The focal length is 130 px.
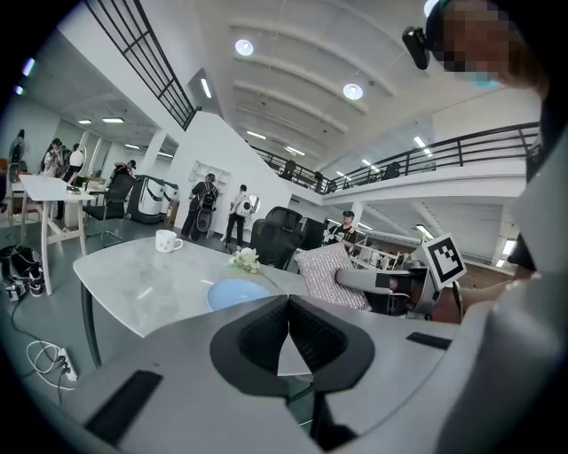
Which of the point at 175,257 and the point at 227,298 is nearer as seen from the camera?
the point at 227,298

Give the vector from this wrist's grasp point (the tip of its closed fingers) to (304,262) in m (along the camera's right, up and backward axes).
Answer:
(0.020, 0.002, -0.093)

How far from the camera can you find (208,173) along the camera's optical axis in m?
3.494

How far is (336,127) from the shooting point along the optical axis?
14.991 feet

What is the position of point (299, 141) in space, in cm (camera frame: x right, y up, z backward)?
(58.8, 411.9, -554.0)

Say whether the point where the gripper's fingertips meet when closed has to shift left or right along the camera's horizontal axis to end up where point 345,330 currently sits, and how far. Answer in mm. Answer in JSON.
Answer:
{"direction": "right", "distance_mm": 21}

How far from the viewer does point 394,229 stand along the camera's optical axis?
434.5 centimetres

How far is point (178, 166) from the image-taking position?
10.391 feet

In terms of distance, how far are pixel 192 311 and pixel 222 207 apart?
3.900 m

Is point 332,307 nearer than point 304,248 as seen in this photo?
Yes

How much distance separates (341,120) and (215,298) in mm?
6677

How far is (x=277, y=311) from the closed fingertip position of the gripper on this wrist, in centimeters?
2.7

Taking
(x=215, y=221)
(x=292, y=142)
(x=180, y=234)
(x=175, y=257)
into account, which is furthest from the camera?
(x=292, y=142)

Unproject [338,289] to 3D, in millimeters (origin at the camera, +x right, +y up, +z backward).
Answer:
(76, -88, -182)

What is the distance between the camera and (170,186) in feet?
9.623

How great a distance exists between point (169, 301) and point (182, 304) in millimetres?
40

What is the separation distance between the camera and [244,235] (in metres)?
3.889

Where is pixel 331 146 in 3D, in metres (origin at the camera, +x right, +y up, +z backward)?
(2.078, 3.890, -5.491)

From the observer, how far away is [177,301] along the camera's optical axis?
31.1 cm

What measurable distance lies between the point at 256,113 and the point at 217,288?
6.828 metres

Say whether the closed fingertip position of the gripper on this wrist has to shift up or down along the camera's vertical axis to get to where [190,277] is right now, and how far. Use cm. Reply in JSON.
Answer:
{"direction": "down", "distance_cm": 13.5}

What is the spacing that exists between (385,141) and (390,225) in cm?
299.5

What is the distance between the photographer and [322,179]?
5780 millimetres

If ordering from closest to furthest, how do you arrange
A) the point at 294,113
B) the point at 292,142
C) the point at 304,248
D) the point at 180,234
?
1. the point at 304,248
2. the point at 180,234
3. the point at 294,113
4. the point at 292,142

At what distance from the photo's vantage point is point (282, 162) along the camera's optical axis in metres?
5.736

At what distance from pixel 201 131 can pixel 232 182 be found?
2.055m
